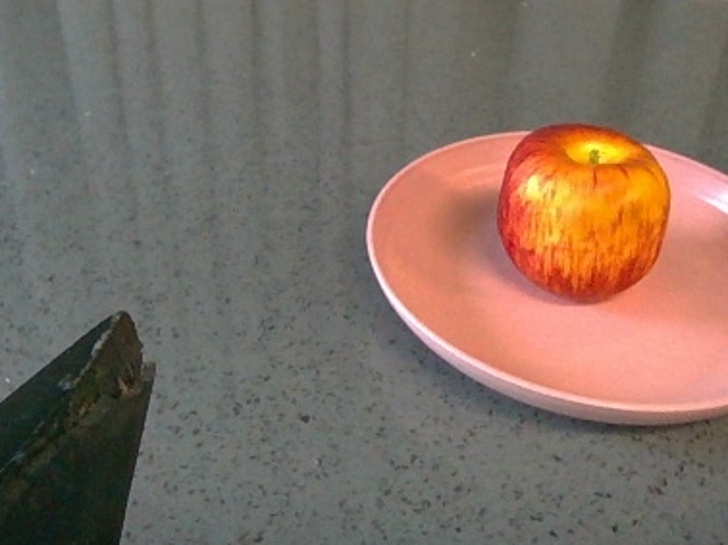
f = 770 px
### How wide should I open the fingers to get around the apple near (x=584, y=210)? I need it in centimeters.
6.8

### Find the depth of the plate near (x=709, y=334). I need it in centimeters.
31.6

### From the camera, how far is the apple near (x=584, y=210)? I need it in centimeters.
30.0

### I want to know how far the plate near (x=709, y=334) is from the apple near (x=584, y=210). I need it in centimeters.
7.8

